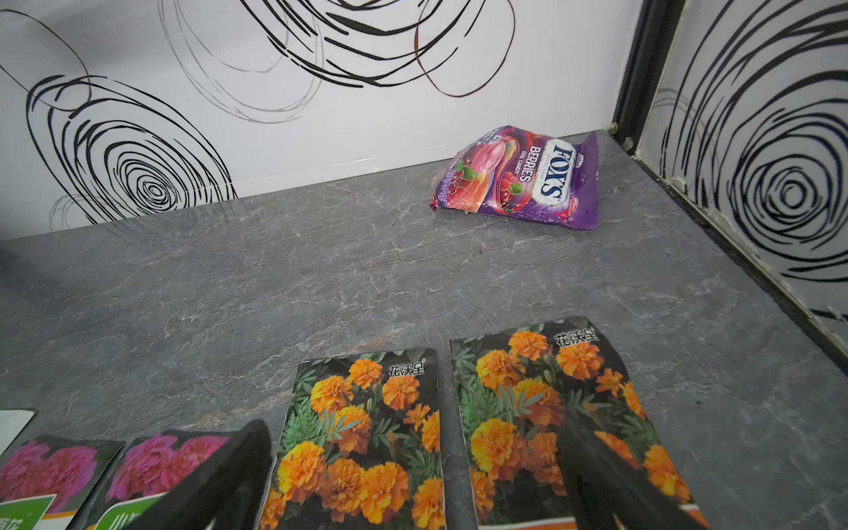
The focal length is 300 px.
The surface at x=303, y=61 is 13.7 centimeters above the work surface.
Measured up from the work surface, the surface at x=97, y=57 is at 19.3 centimeters.
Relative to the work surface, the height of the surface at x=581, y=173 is 2.3 centimeters.
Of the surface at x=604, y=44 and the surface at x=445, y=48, the surface at x=445, y=48 is higher.
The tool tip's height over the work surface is 10.4 centimeters.
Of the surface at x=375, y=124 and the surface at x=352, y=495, the surface at x=375, y=124 is higher.
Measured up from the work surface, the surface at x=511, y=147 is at 3.7 centimeters.
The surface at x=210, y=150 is 5.8 centimeters above the work surface.
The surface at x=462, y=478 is 0.0 centimeters above the work surface.
